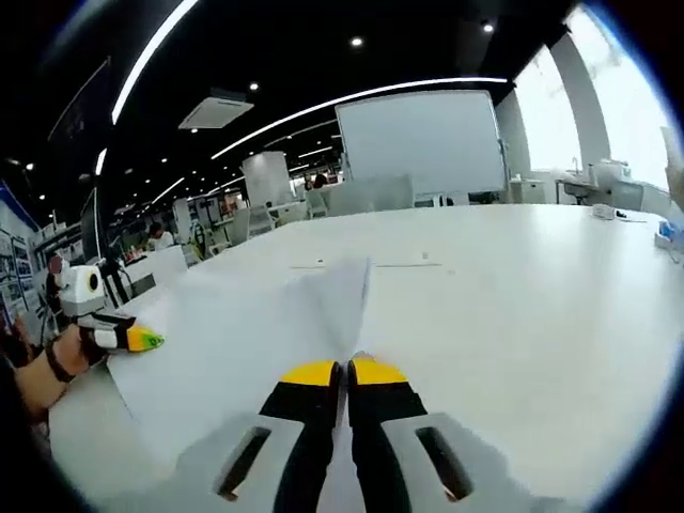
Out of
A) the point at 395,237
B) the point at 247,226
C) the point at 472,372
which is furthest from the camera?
the point at 247,226

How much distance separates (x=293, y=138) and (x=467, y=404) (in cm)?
585.8

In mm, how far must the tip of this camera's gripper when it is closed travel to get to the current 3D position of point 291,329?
129

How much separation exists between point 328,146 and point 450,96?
4451mm

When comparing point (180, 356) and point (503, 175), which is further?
point (503, 175)

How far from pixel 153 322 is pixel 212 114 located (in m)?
3.485

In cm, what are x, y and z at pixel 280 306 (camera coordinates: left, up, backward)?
(8.5, -6.3, -29.4)

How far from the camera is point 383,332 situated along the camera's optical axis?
0.667 ft

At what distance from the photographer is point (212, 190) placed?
4633 mm

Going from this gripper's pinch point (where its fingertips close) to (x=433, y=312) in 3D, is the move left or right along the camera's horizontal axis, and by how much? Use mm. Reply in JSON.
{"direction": "right", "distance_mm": 82}

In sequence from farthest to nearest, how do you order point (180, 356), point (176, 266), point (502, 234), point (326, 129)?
1. point (326, 129)
2. point (176, 266)
3. point (502, 234)
4. point (180, 356)

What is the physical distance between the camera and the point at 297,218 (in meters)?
3.675

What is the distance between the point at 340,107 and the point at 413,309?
4.013 feet

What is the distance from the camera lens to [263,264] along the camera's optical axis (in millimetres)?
511

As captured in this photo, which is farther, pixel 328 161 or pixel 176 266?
pixel 328 161

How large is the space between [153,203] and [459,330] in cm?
693.0

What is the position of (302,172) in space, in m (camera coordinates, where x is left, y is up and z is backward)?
(0.982, 2.170, -5.218)

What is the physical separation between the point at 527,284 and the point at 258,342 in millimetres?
326

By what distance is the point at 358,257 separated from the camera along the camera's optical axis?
429 mm

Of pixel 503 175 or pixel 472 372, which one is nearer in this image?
pixel 472 372

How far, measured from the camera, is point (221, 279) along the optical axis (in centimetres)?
46.4

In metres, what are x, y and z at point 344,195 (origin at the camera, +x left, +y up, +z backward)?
(-0.010, 0.334, -1.120)

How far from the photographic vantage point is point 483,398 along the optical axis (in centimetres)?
10.6

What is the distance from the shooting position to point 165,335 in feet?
0.833

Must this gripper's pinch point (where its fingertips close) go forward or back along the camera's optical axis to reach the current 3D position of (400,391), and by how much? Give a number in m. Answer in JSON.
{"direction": "back", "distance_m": 0.052}

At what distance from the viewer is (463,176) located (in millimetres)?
1031

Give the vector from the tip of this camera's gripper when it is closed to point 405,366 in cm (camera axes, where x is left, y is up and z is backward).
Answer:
(-3.8, -2.7, -2.9)
